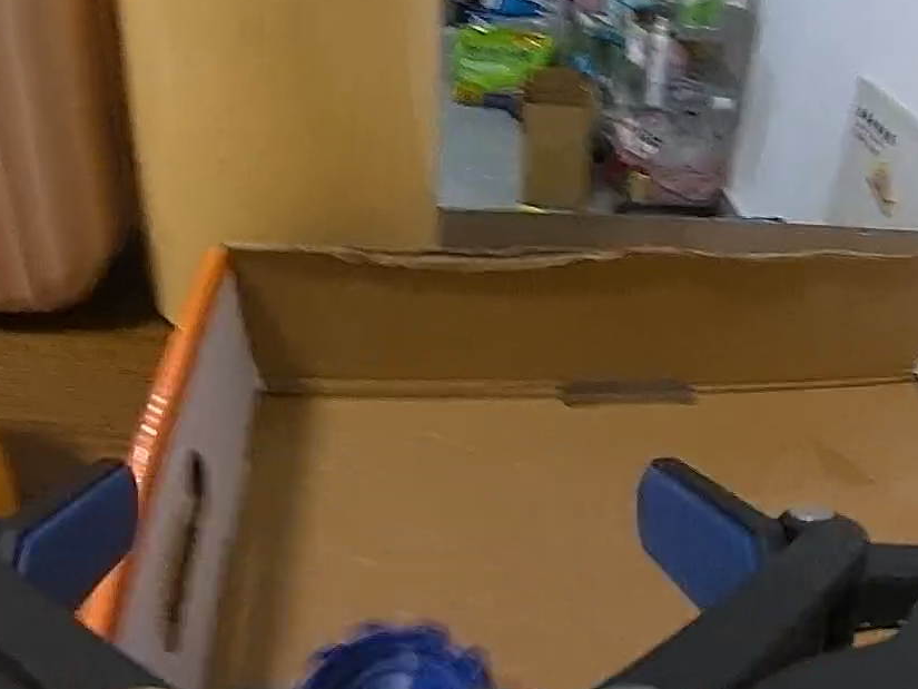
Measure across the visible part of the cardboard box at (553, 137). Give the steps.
Real size ≈ 16.9 cm
Edge pixels: (523, 135), (590, 140)
Apparent size = √((590 − 523)² + (140 − 135)²) = 67 px
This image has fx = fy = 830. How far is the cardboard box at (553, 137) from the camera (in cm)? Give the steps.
Depth = focal length × real size ÷ apparent size = 830 × 16.9 ÷ 67 = 209.4 cm
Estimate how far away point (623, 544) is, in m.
0.272
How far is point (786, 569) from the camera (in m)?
0.082
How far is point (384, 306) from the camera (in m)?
0.317
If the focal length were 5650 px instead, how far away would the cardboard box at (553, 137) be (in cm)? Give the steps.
Depth = focal length × real size ÷ apparent size = 5650 × 16.9 ÷ 67 = 1425.1 cm
